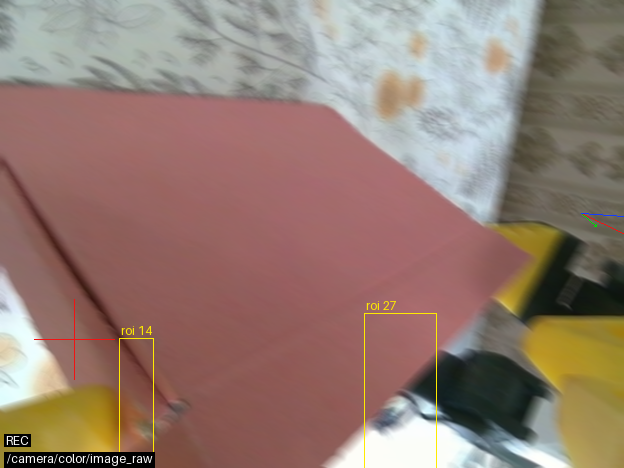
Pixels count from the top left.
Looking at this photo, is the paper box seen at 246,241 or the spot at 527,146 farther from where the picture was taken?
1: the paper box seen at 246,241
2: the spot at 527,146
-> 2
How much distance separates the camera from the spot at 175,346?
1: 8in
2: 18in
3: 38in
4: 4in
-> 4
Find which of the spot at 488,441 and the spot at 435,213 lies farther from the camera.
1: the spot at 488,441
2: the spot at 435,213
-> 1
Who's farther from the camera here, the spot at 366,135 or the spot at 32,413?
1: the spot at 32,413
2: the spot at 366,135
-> 2
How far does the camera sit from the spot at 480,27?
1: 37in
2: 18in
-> 2
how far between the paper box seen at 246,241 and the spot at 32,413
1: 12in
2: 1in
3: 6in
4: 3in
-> 4
